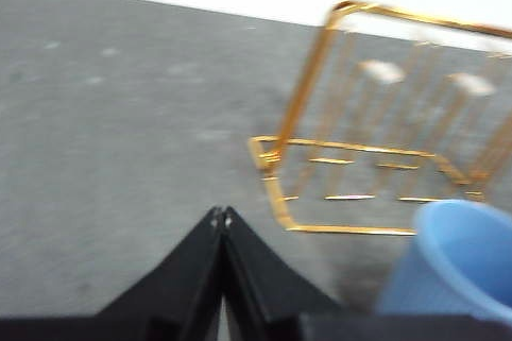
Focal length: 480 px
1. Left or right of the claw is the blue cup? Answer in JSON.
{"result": "right"}
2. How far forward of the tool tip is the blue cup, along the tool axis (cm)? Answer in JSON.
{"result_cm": 14}
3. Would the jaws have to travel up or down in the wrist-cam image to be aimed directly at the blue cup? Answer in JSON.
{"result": "down"}
